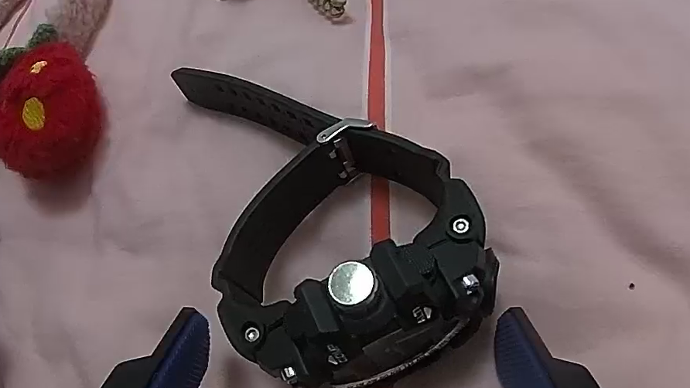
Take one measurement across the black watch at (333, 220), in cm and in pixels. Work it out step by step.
True size ~ 6.2 cm
Edges: (226, 241), (473, 194)
Apparent size = sqrt((473 - 226)**2 + (241 - 194)**2) = 251 px
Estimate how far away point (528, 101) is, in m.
0.140
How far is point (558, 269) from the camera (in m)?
0.121
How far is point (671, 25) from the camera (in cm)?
13.7
